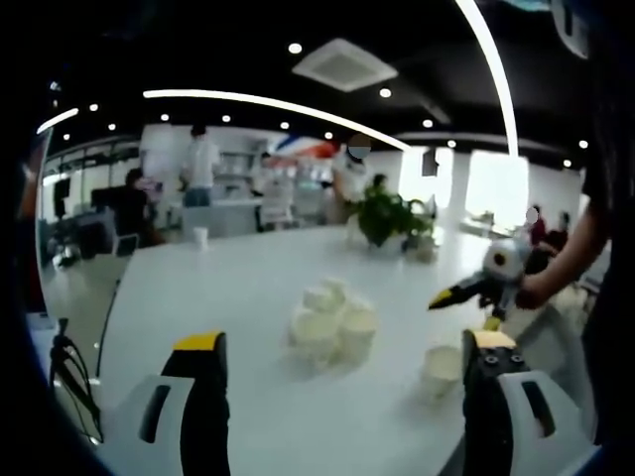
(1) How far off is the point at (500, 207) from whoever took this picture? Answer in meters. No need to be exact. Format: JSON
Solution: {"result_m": 4.0}
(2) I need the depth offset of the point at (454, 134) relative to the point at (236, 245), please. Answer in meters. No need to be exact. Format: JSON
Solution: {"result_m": 3.0}
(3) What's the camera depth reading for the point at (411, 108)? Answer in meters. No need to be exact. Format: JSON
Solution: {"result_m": 3.5}
